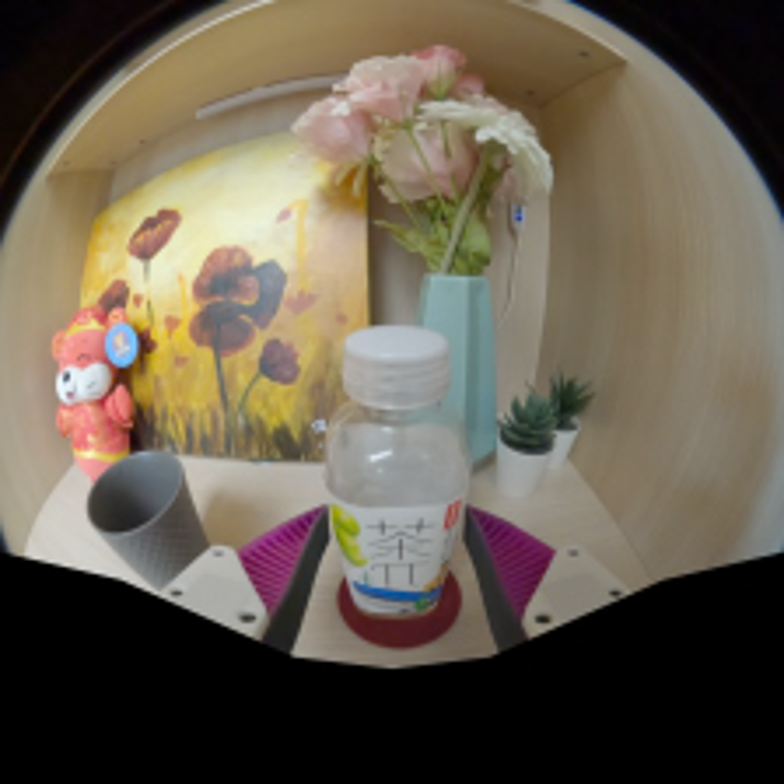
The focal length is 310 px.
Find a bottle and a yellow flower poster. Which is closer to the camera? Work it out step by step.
Bottle: at (397, 463), depth ~ 10.8 cm
Yellow flower poster: at (239, 271), depth ~ 28.0 cm
Compare the depths: 10.8 < 28.0
Answer: bottle
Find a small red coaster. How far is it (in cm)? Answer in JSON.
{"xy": [386, 631], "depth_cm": 15.7}
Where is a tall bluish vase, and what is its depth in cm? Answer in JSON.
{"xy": [460, 309], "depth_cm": 23.1}
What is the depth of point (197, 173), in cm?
24.8
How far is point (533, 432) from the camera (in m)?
0.259
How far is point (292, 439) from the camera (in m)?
0.320
